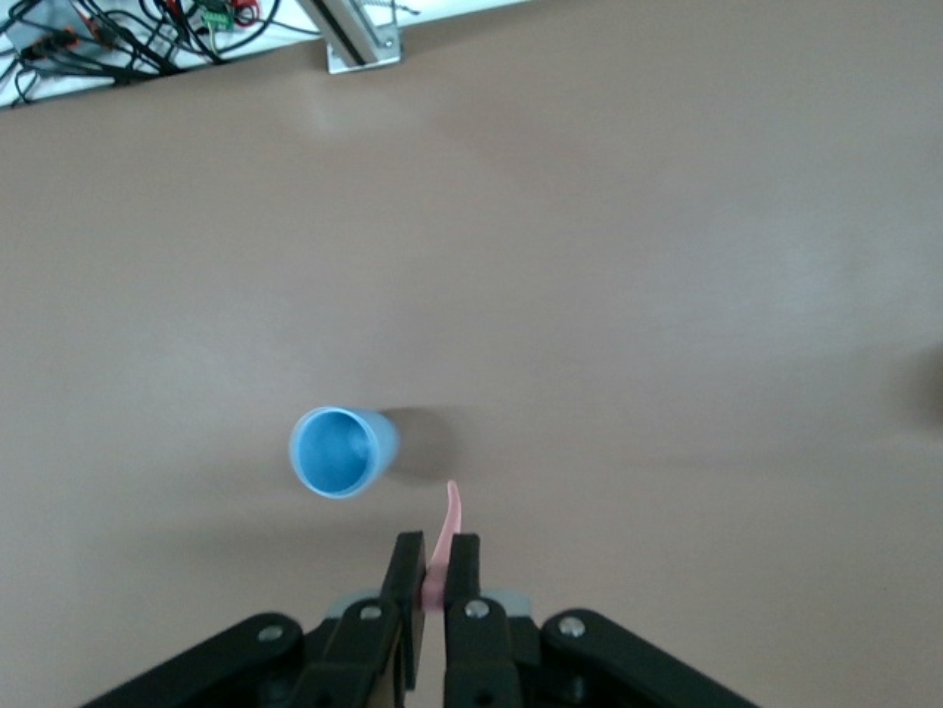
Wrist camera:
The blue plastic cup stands 4 inches high.
